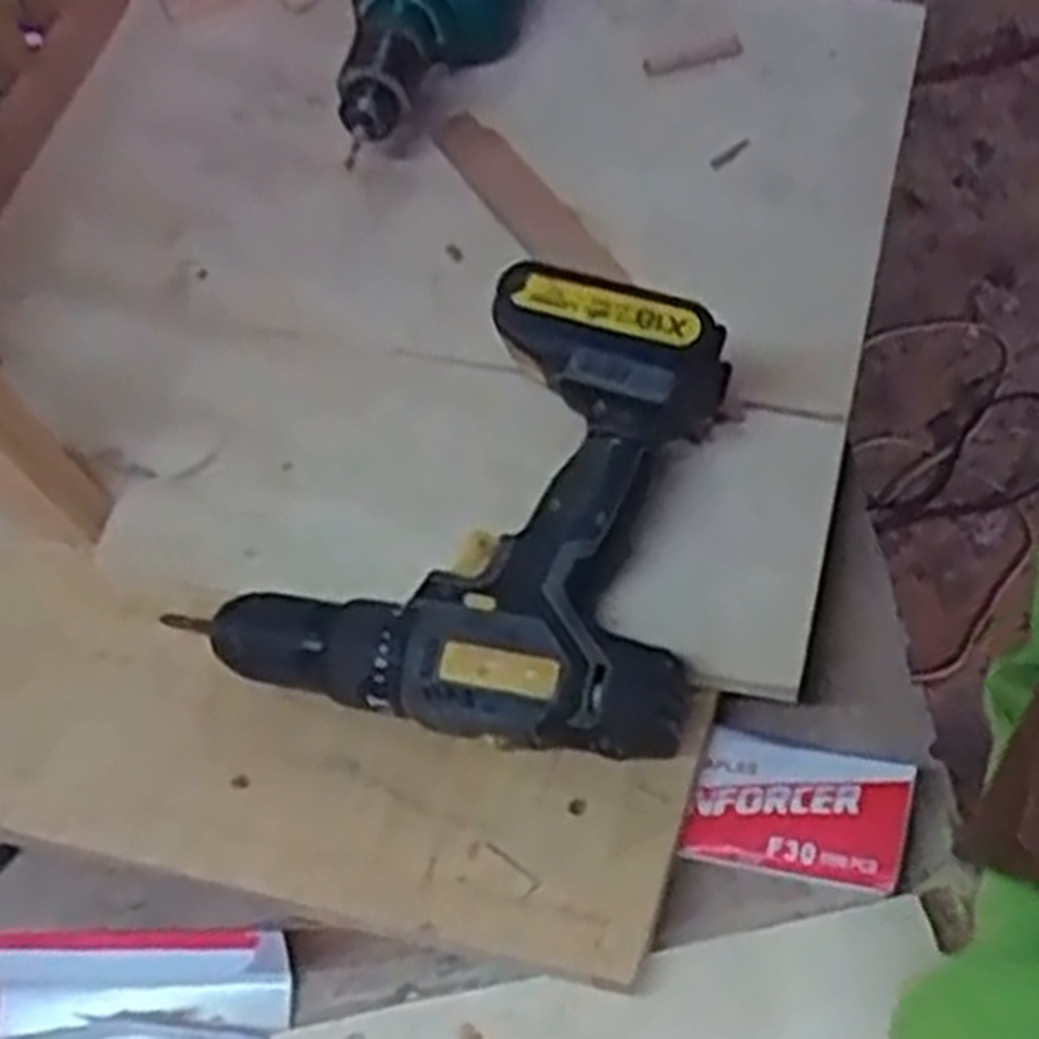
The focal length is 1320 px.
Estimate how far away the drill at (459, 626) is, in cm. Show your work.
Endpoints: (167, 622), (724, 330)
Physical size ≈ 28.9 cm
Size in pixels = √((724 − 167)² + (622 − 330)²) = 629 px
Depth = focal length × physical size ÷ size in pixels = 1320 × 28.9 ÷ 629 = 60.6 cm
